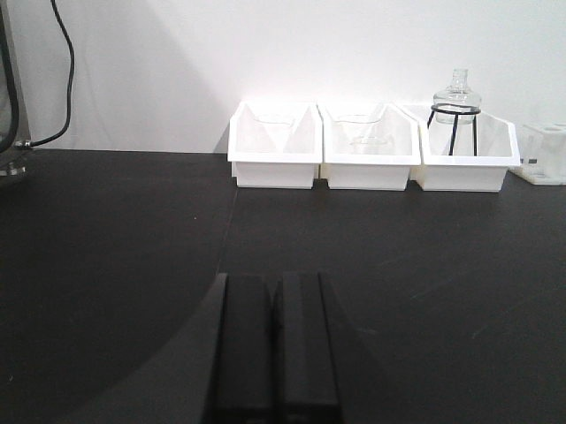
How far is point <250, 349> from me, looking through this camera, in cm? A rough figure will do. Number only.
9
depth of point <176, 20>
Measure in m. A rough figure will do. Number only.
0.84
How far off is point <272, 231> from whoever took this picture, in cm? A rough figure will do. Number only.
59
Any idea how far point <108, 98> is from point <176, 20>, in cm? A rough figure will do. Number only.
21
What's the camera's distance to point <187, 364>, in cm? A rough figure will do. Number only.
8
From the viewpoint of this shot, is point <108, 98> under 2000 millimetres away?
yes
